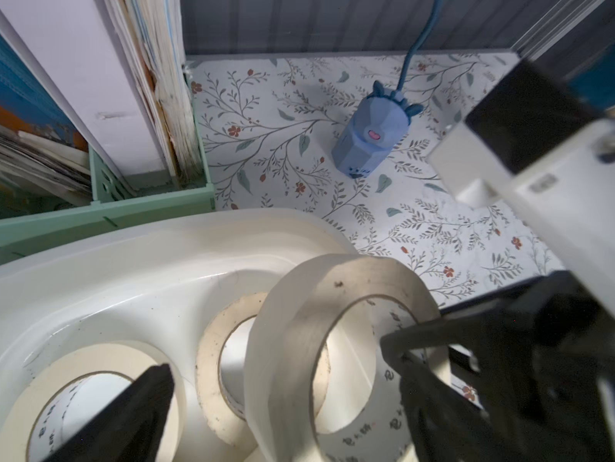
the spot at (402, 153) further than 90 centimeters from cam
Nope.
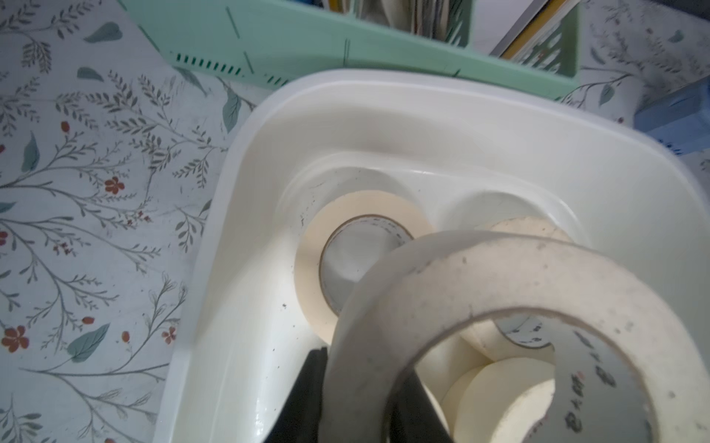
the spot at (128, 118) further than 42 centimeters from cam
Nope.
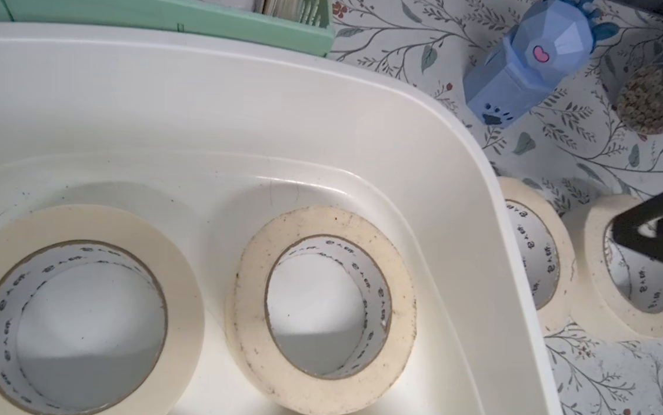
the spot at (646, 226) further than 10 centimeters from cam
Yep.
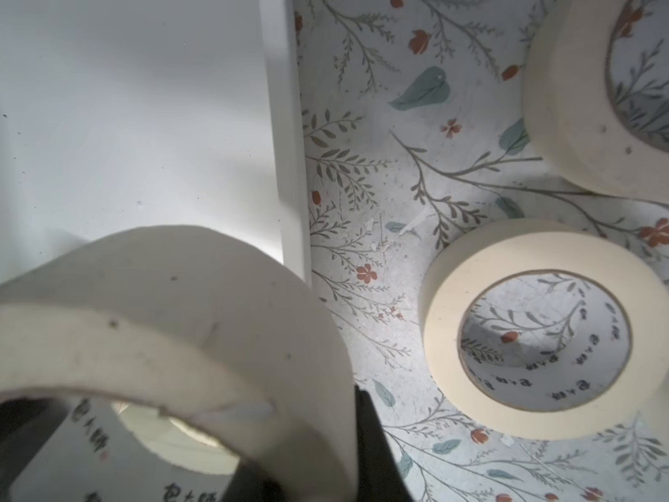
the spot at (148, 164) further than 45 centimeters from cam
Nope.
